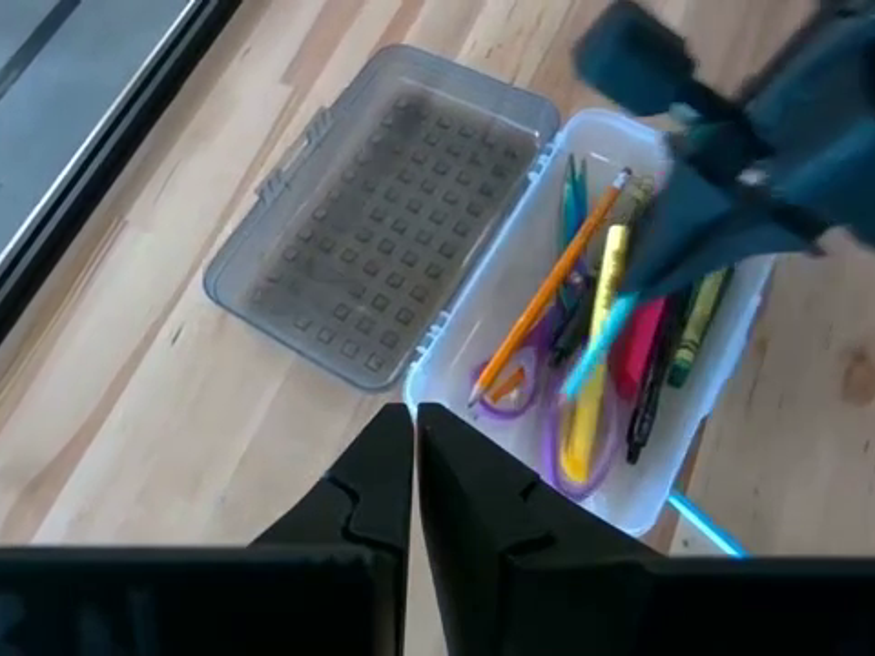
Aligning the TCP with the tray seen at (673, 420) requires a shift to the right.
Measured along the approach axis, the fingertips are short of the tray seen at (673, 420) by 18 cm.
